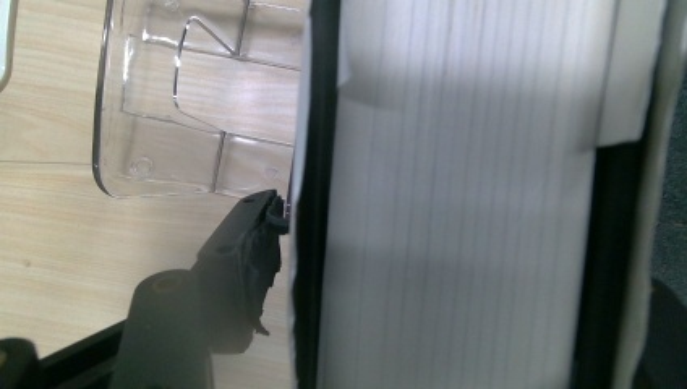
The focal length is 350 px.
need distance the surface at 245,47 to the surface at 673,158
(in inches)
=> around 42.6in
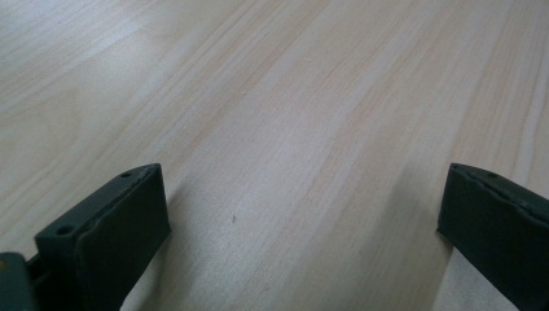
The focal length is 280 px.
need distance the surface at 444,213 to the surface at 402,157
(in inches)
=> around 1.1in
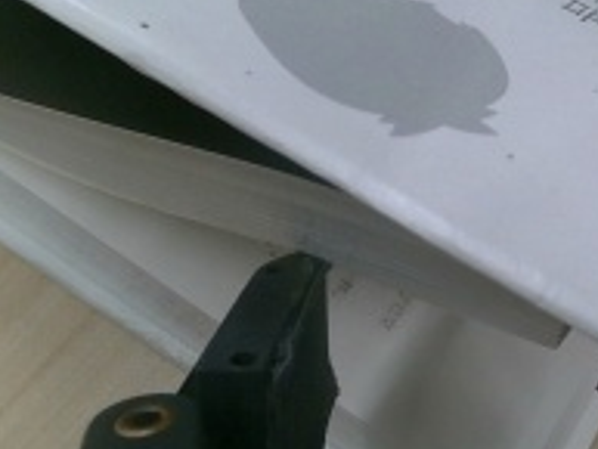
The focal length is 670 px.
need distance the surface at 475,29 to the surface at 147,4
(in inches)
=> around 1.6in
